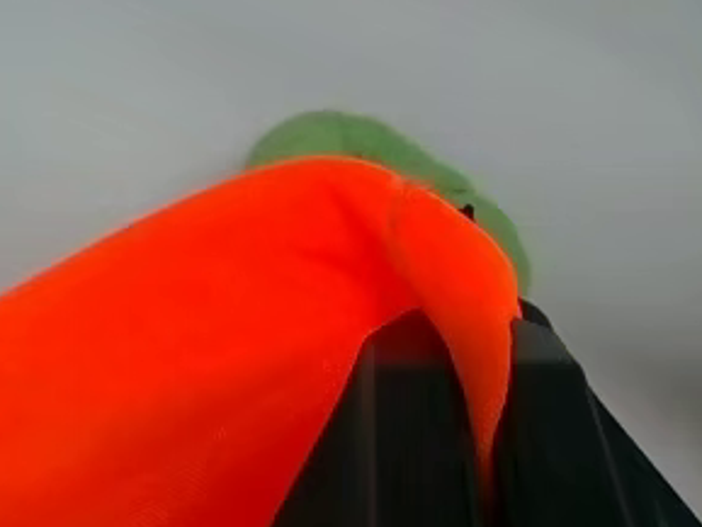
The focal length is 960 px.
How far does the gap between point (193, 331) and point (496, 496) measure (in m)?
0.07

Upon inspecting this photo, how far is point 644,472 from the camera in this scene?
0.223ft

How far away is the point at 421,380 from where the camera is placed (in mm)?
74

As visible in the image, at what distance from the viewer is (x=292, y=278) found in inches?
4.53

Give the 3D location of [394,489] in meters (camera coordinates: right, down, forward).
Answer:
(0.003, 0.015, 0.065)

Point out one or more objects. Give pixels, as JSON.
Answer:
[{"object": "round green disc tag", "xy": [368, 154]}]

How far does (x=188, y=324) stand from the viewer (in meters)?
0.12

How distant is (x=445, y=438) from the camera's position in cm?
6.9

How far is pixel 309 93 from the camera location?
0.26 metres

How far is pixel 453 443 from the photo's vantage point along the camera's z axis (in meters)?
0.07

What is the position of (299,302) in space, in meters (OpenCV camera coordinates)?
(-0.006, 0.005, 0.115)

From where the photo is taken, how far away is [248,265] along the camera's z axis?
0.12 m
